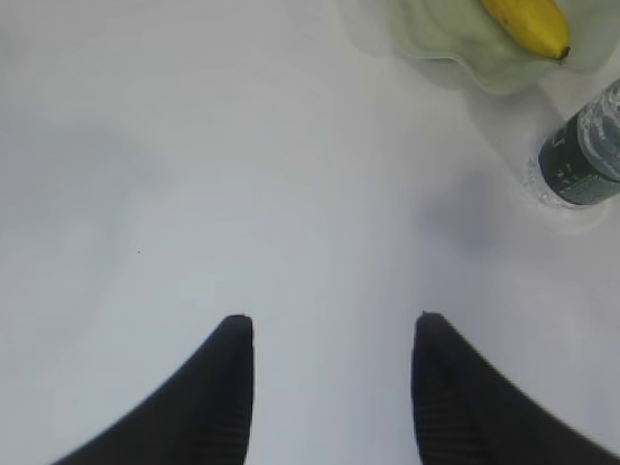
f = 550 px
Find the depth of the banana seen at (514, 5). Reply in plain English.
Measured from the camera, the banana seen at (514, 5) is 40.4 cm away.
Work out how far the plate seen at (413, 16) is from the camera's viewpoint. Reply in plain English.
From the look of it, the plate seen at (413, 16) is 44.0 cm from the camera.
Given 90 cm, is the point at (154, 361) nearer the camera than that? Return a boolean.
true
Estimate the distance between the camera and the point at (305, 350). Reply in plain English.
The point at (305, 350) appears at a camera distance of 38.6 cm.
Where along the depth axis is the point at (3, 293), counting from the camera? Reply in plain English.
The point at (3, 293) sits 39.0 cm from the camera.
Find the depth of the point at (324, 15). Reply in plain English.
The point at (324, 15) sits 43.8 cm from the camera.
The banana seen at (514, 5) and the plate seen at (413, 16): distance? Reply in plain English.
The real-world distance between the banana seen at (514, 5) and the plate seen at (413, 16) is approximately 7.8 cm.
